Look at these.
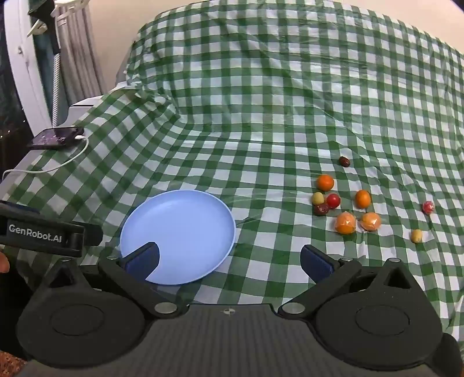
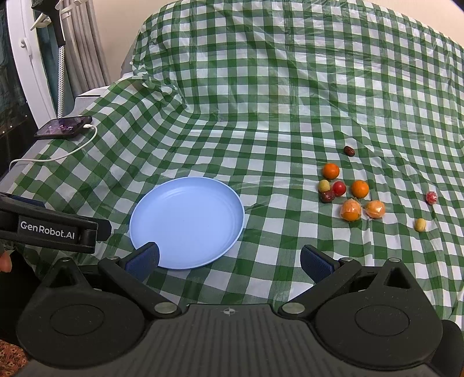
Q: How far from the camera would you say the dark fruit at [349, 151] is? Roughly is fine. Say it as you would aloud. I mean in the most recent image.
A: four hundred seventy-three millimetres
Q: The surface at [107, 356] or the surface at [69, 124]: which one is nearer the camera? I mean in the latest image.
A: the surface at [107, 356]
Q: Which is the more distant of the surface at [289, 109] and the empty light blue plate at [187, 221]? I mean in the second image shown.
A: the surface at [289, 109]
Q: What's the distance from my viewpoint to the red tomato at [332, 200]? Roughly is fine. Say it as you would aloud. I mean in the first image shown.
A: three hundred eighty millimetres
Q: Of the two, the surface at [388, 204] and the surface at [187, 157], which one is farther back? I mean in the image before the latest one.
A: the surface at [187, 157]
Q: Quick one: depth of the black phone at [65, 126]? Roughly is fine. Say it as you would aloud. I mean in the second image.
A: three hundred fifty-one millimetres
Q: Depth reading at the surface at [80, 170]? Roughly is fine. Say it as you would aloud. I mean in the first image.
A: three hundred fifty-three millimetres
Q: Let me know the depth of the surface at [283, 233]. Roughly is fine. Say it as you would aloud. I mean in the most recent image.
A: three hundred forty-six millimetres
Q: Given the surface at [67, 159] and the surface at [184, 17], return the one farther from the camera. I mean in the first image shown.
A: the surface at [184, 17]
